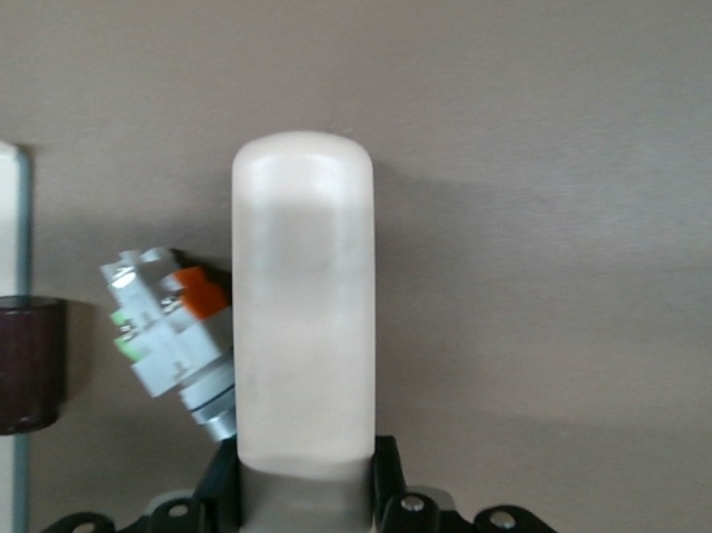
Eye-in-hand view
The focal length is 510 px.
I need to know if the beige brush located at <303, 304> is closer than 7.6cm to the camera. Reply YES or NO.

NO

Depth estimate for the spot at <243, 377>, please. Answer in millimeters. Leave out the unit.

131

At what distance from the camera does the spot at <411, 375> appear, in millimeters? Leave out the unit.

198

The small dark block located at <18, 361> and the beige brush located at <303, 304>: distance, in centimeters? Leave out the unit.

13.3

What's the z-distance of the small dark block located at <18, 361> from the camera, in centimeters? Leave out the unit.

18.7

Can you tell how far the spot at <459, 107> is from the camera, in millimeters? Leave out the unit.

189

